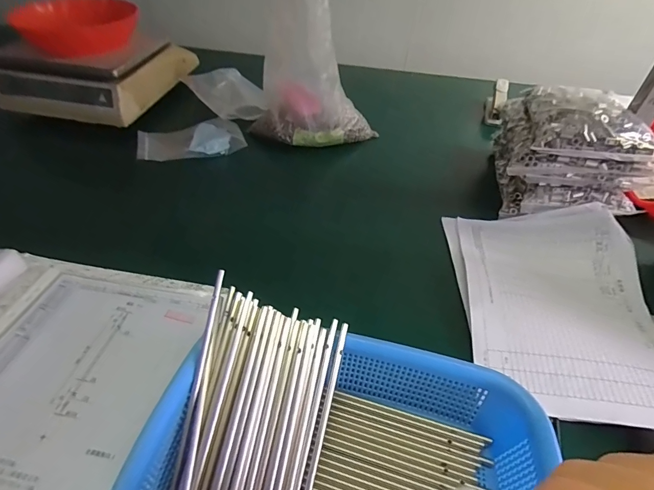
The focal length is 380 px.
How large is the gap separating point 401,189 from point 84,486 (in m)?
0.61

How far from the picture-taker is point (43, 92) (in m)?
0.69

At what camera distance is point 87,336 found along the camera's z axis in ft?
1.25

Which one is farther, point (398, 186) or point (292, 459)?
point (398, 186)

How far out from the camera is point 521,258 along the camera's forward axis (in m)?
0.53

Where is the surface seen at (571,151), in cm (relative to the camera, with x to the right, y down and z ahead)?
(30.8, -11.6, 49.9)

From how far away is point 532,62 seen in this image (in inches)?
61.58

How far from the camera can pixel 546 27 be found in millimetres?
1483

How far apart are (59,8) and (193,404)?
0.79m

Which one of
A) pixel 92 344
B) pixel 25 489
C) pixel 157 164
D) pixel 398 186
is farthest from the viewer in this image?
pixel 398 186

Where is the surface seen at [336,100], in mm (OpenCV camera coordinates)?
(15, -243, 662)

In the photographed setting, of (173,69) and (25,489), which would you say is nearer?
(25,489)

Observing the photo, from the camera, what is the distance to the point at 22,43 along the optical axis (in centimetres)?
67.2

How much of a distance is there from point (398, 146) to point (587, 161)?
31.5 centimetres

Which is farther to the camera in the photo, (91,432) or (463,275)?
(463,275)

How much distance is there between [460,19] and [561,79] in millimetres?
489

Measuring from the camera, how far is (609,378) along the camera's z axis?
374mm

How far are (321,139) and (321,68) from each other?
11.4 cm

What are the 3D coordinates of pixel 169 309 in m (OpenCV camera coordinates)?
(-0.174, 0.071, 0.416)

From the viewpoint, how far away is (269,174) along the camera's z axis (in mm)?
723

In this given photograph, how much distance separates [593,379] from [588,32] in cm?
157.1

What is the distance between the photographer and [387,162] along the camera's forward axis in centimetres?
72.9

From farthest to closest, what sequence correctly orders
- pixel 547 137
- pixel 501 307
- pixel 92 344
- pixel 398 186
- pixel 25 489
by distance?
pixel 398 186 → pixel 547 137 → pixel 501 307 → pixel 92 344 → pixel 25 489
